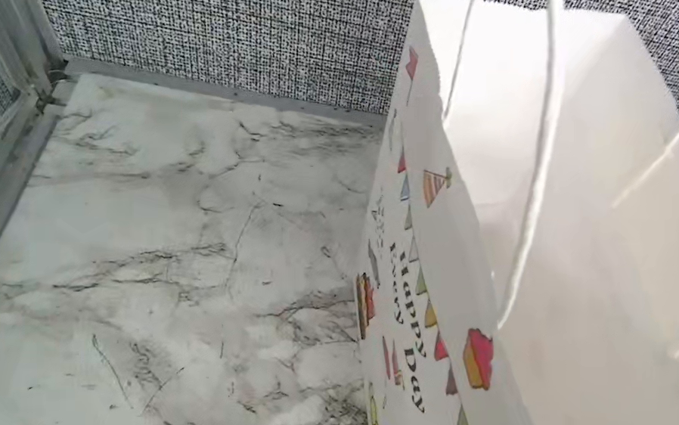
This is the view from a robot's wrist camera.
Tell me the distance from the camera to pixel (450, 373). Answer in a sentence. Answer: The camera depth at pixel (450, 373) is 19.2 cm.
please estimate depth for pixel (66, 414)
Answer in a sentence. Answer: The estimated depth of pixel (66, 414) from the camera is 38.3 cm.
How far into the scene is pixel (11, 183), counting from the camera? Answer in a sentence. Answer: In camera coordinates, pixel (11, 183) has a depth of 47.7 cm.
